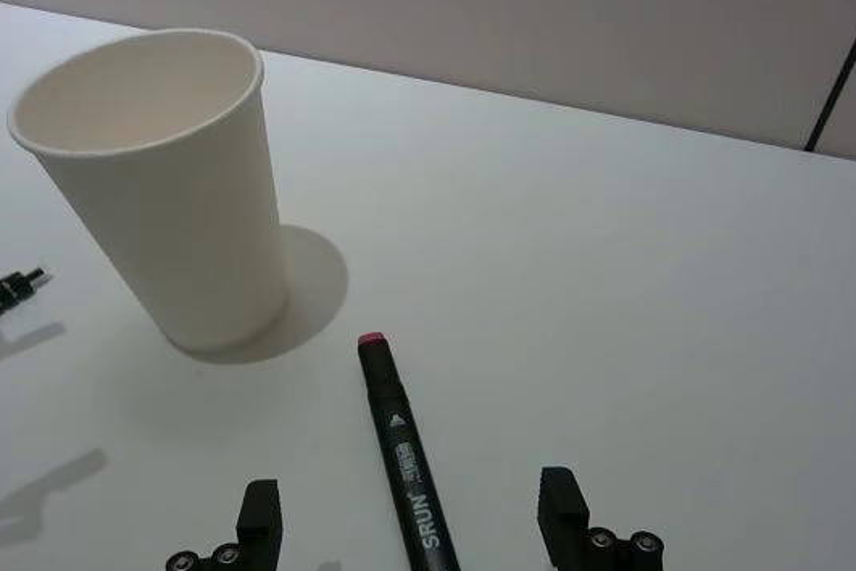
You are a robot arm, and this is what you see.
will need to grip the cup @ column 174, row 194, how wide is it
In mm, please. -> ~80 millimeters
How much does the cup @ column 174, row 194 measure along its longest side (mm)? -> ~126 millimeters
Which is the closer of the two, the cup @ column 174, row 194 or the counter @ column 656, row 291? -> the cup
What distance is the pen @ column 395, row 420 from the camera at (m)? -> ~0.247 meters
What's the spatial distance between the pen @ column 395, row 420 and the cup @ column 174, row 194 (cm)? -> ~11.6 centimeters
